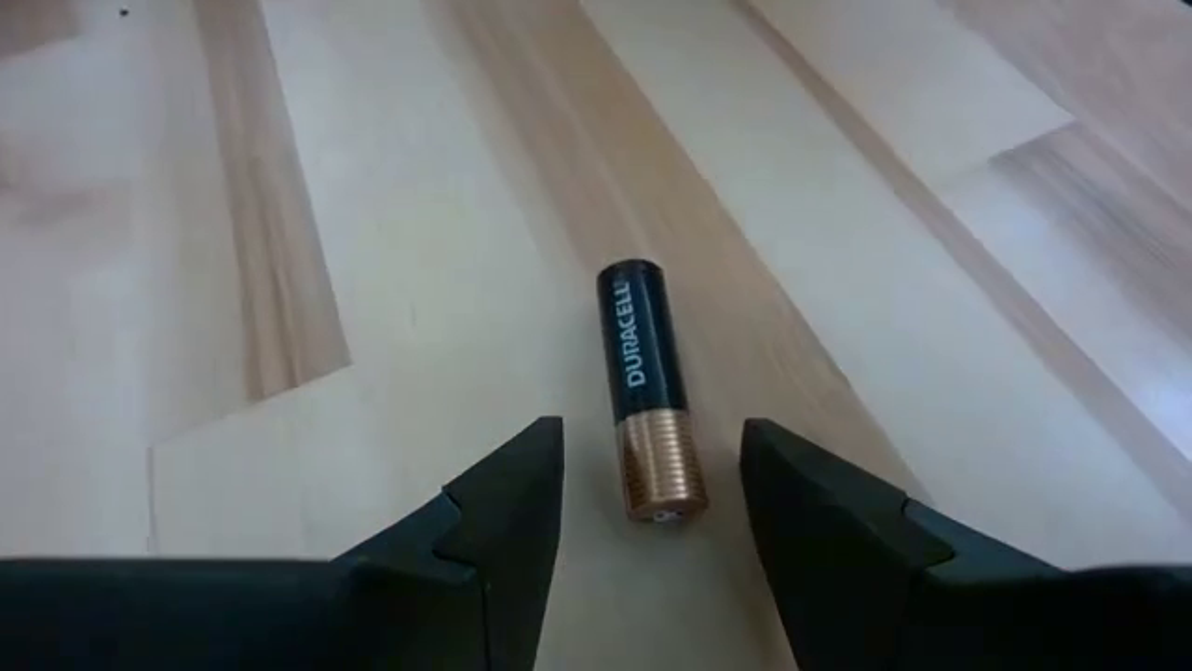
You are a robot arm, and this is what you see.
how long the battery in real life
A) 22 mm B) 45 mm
B
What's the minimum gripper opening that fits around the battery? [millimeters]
12 mm
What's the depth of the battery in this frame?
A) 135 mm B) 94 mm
B
